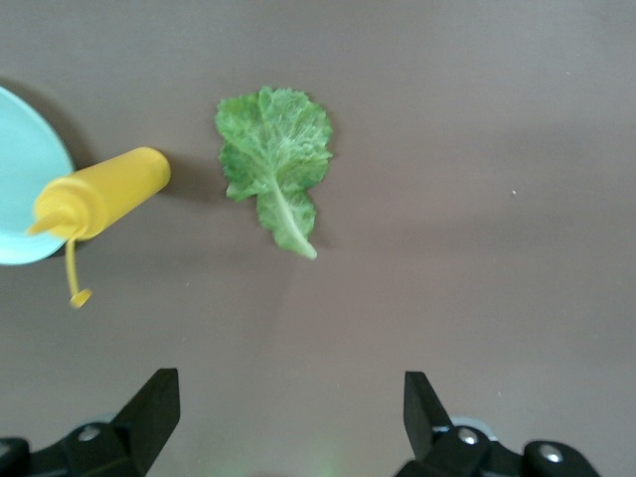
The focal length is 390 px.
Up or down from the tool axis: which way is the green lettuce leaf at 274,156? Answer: Move the gripper up.
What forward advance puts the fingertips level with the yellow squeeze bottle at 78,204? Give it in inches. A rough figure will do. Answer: Estimated 4 inches.
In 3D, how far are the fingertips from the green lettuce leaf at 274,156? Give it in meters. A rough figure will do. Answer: 0.26 meters, roughly.
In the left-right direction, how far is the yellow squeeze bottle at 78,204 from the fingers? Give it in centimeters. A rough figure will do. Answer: That's 16 centimeters to the left.
